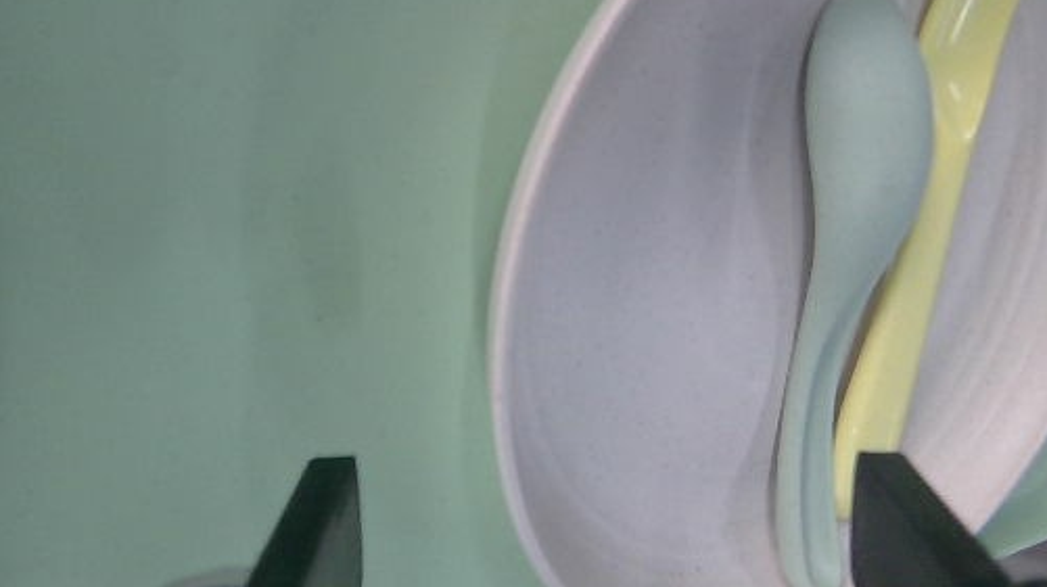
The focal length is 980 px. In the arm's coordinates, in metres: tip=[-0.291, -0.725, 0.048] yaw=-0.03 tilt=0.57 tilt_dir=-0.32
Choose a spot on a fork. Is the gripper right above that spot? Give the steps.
Fork: at (966, 24)
Spot straight below the gripper: (471, 372)
Gap right in the picture ≈ 0.126 m
Gap up in the picture ≈ 0.060 m
Picture right, in the arm's axes = (cos(yaw), sin(yaw)) = (cos(-0.03), sin(-0.03)) = (1.000, -0.030)
Picture up, in the arm's axes = (-sin(yaw), cos(yaw)) = (0.030, 1.000)
Move = gap right · picture right + gap up · picture up = 0.126 · (1.000, -0.030) + 0.060 · (0.030, 1.000) = (0.128, 0.056) m
Target = tip + move = (-0.291, -0.725) + (0.128, 0.056) = (-0.163, -0.669) m
Distance to move = √(0.128² + 0.056²) = 0.140 m
Lined up (within 0.02 m)? 0.140 ≥ 0.02, so no
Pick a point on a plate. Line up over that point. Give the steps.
Plate: at (655, 245)
Spot straight below the gripper: (471, 372)
Gap right in the picture ≈ 0.041 m
Gap up in the picture ≈ 0.020 m
Picture right, in the arm's axes = (cos(yaw), sin(yaw)) = (cos(-0.03), sin(-0.03)) = (1.000, -0.030)
Picture up, in the arm's axes = (-sin(yaw), cos(yaw)) = (0.030, 1.000)
Move = gap right · picture right + gap up · picture up = 0.041 · (1.000, -0.030) + 0.020 · (0.030, 1.000) = (0.042, 0.019) m
Target = tip + move = (-0.291, -0.725) + (0.042, 0.019) = (-0.249, -0.706) m
Distance to move = √(0.042² + 0.019²) = 0.046 m
Lined up already (within 0.02 m)? 0.046 ≥ 0.02, so no
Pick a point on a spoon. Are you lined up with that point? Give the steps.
Spoon: at (868, 97)
Spot straight below the gripper: (471, 372)
Gap right in the picture ≈ 0.087 m
Gap up in the picture ≈ 0.049 m
Picture right, in the arm's axes = (cos(yaw), sin(yaw)) = (cos(-0.03), sin(-0.03)) = (1.000, -0.030)
Picture up, in the arm's axes = (-sin(yaw), cos(yaw)) = (0.030, 1.000)
Move = gap right · picture right + gap up · picture up = 0.087 · (1.000, -0.030) + 0.049 · (0.030, 1.000) = (0.088, 0.046) m
Target = tip + move = (-0.291, -0.725) + (0.088, 0.046) = (-0.203, -0.679) m
Distance to move = √(0.088² + 0.046²) = 0.099 m
Lined up (within 0.02 m)? 0.099 ≥ 0.02, so no
